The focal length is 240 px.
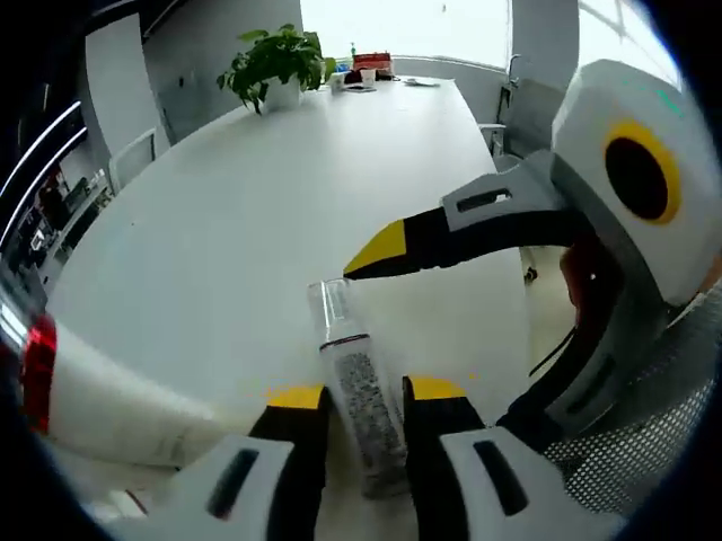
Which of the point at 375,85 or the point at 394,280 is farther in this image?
the point at 375,85

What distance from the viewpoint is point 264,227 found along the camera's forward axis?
8.61 inches

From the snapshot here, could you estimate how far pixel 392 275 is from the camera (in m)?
0.126

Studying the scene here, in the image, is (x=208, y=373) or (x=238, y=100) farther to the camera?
(x=238, y=100)

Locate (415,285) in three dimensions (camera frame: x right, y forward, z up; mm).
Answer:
(35, 164, -11)

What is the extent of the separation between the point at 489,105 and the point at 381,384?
2223 millimetres

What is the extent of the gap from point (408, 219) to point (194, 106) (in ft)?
10.750

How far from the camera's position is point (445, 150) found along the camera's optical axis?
30.6cm

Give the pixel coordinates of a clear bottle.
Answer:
(363, 411)

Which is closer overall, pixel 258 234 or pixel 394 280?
pixel 394 280

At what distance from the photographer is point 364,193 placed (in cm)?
24.0

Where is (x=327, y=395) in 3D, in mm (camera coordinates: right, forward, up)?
(-18, 102, -60)

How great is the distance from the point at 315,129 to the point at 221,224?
0.979ft

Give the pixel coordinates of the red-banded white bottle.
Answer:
(68, 389)

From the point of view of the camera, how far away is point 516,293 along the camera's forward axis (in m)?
0.152

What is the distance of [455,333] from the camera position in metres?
0.139

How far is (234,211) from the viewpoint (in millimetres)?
245

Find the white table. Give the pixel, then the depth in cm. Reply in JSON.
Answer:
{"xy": [260, 225], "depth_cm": 22.1}

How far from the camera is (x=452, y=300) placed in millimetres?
154

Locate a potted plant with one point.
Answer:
(276, 62)

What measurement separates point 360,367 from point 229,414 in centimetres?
9.7
